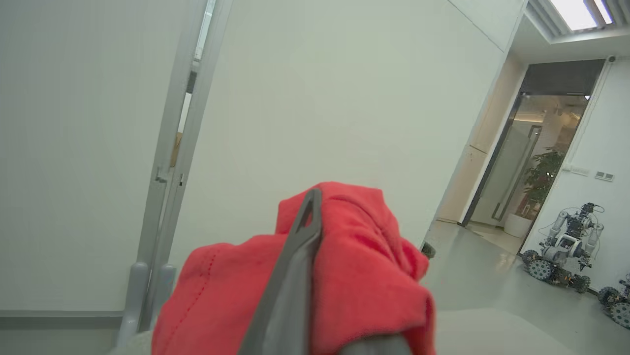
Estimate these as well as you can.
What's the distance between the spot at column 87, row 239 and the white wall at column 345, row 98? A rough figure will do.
Approximately 77 cm
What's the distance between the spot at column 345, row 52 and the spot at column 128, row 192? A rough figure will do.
Approximately 68 cm
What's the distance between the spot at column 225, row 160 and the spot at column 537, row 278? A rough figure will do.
Approximately 326 cm
